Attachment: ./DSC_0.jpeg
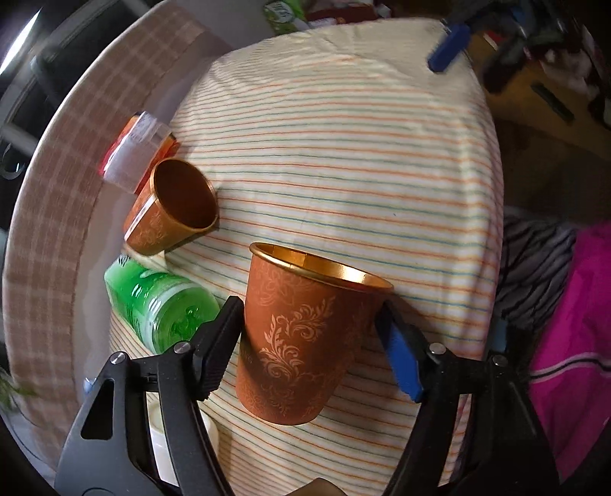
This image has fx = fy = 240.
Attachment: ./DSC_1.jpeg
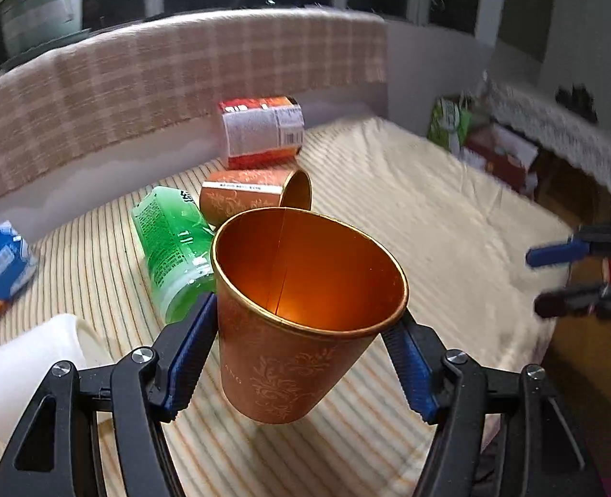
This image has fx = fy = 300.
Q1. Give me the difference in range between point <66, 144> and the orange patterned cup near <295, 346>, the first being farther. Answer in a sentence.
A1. That's about 6.1 in.

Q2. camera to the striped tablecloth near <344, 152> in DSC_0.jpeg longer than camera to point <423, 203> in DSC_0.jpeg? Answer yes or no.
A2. Yes

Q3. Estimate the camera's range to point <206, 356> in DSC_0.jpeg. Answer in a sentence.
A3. It's 2.7 in away.

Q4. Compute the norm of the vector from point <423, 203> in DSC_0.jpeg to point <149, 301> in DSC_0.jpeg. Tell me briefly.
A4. About 7.4 in, straight-line.

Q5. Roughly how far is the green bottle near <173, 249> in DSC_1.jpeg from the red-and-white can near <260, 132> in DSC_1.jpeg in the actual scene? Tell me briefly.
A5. Best guess: 7.4 in.

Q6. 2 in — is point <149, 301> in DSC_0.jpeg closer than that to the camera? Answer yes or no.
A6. No

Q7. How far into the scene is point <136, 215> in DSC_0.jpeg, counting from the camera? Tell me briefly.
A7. Depth: 6.3 in.

